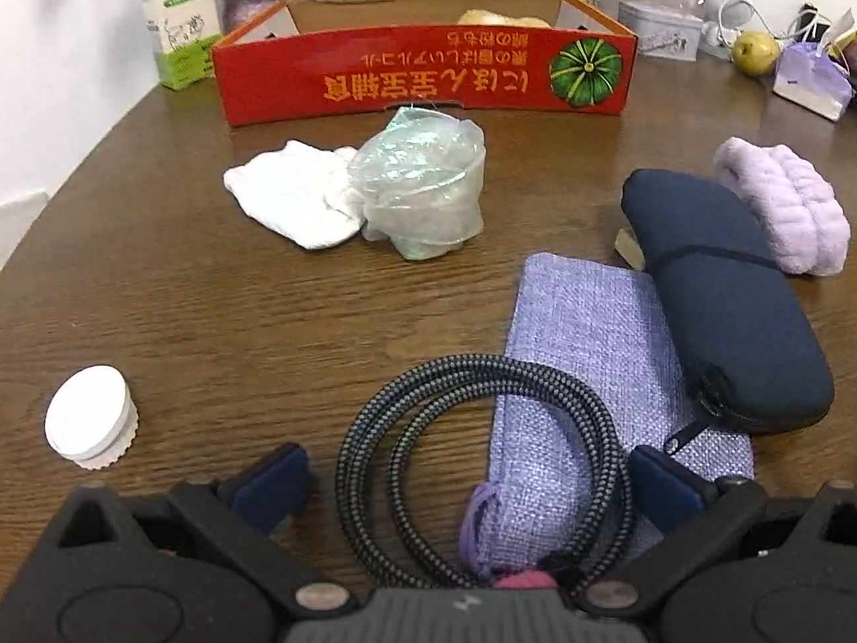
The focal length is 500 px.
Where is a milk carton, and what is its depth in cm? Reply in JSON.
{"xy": [196, 23], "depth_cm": 41.5}
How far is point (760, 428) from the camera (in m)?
0.153
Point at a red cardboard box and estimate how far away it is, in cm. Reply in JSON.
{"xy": [355, 53], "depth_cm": 31.3}
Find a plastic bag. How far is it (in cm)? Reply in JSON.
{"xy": [417, 173], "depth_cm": 19.8}
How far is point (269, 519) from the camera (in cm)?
11.0
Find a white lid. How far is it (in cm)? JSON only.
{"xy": [89, 410], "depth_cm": 14.3}
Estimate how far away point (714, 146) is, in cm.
34.6
